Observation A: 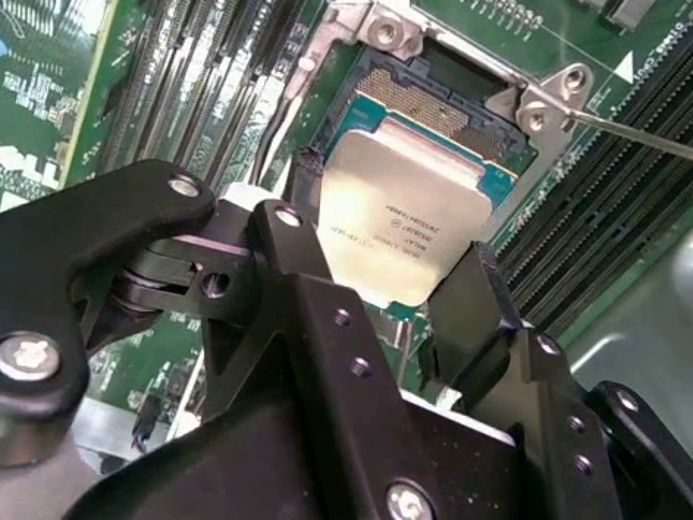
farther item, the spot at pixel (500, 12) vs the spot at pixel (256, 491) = spot at pixel (500, 12)
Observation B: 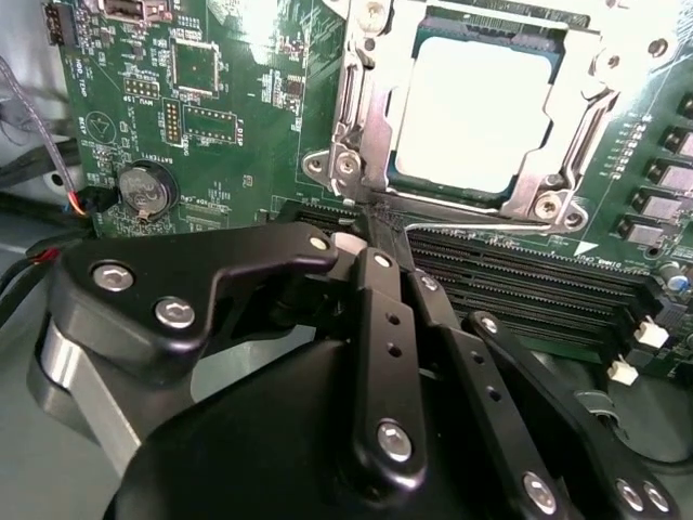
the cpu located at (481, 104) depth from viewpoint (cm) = 12.9
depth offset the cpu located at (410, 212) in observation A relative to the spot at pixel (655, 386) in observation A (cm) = -2.4
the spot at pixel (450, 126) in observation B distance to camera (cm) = 13.4
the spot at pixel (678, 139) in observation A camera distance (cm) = 16.3
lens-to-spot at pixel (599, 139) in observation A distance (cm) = 16.0
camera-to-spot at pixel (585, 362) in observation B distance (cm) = 18.6
